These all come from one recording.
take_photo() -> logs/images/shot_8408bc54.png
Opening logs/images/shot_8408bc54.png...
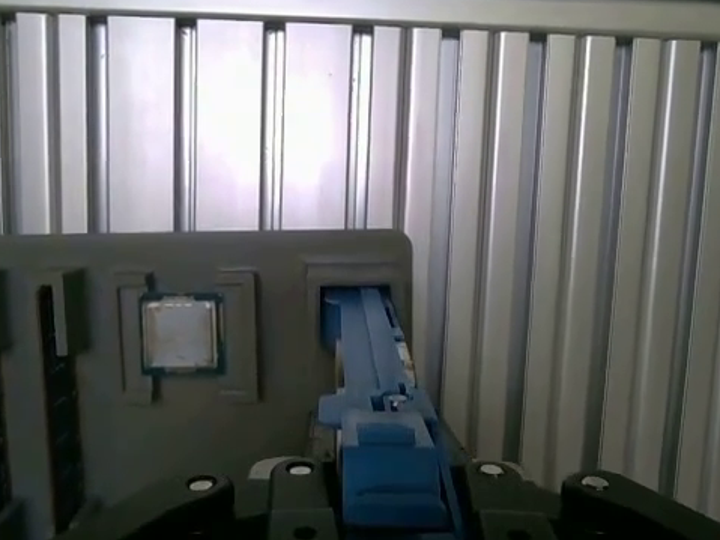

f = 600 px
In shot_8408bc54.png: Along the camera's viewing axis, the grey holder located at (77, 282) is 248mm out.
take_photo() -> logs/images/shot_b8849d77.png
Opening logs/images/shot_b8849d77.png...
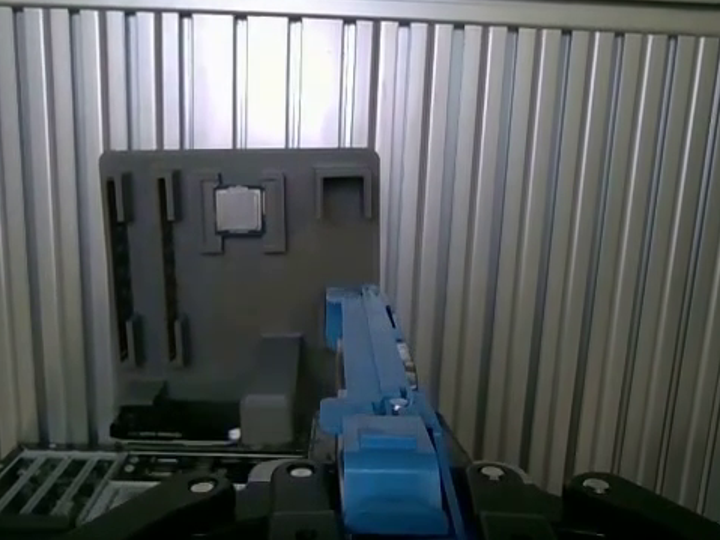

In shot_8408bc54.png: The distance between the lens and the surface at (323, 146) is 266mm.
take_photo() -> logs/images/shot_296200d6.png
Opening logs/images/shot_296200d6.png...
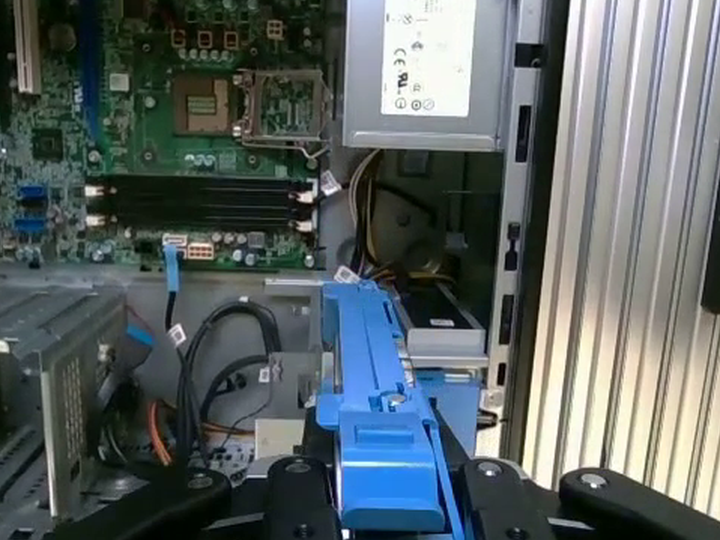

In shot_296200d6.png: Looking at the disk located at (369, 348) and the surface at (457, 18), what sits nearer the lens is the disk located at (369, 348).
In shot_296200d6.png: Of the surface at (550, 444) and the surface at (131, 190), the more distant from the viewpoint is the surface at (550, 444).
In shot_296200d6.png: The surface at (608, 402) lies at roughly 504mm from the camera.
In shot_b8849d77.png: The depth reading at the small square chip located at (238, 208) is 426mm.
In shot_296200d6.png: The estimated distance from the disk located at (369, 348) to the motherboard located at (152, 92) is 313mm.
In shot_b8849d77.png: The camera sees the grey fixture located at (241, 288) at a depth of 447mm.
